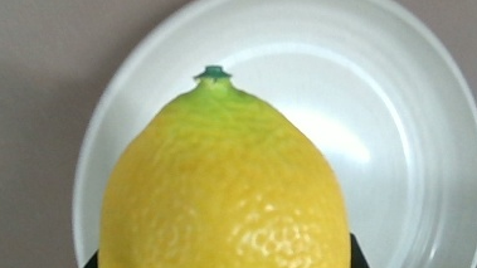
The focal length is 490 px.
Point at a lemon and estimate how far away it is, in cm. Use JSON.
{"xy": [225, 242], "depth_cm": 9.9}
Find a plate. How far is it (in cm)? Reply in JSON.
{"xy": [320, 45], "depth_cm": 23.5}
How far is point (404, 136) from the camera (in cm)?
24.8
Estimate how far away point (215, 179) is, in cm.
10.3
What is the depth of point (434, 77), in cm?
24.4
